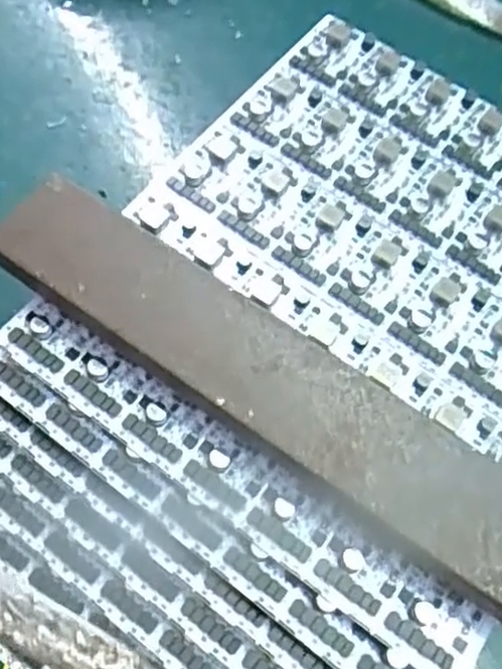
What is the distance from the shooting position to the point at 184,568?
215mm

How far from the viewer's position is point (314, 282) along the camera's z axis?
0.811 feet

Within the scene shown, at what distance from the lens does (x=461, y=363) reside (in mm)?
235

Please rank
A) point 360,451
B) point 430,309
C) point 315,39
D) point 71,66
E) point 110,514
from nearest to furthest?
point 360,451, point 110,514, point 430,309, point 315,39, point 71,66

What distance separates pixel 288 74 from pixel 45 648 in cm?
22.9

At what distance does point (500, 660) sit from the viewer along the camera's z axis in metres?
0.239

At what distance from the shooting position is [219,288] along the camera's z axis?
0.221 meters

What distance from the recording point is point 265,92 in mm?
283

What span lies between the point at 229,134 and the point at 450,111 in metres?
0.090

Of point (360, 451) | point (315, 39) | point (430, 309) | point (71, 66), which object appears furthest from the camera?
point (71, 66)

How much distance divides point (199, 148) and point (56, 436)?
0.120 m

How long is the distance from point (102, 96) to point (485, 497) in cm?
25.4

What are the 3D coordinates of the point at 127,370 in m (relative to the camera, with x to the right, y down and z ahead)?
(-0.040, 0.012, 0.228)

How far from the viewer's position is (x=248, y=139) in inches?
10.72

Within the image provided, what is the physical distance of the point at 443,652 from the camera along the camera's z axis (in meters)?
0.196

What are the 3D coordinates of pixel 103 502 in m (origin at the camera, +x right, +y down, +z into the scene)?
(-0.047, 0.054, 0.223)

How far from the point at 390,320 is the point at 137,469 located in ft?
0.323

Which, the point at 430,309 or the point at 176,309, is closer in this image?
the point at 176,309

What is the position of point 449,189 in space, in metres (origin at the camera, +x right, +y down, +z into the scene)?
(0.075, -0.054, 0.268)

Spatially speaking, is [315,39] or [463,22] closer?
[315,39]

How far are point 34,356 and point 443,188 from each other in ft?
0.527

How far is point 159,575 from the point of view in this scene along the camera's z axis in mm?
218
